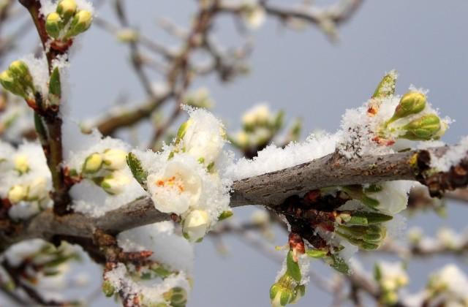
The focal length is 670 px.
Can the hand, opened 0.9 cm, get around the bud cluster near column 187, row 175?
No
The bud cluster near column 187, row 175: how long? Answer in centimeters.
3
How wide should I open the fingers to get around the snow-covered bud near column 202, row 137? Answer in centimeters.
1
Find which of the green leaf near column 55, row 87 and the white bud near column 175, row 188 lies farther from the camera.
green leaf
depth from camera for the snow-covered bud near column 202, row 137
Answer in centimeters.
15
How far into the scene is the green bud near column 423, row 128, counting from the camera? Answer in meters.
0.14
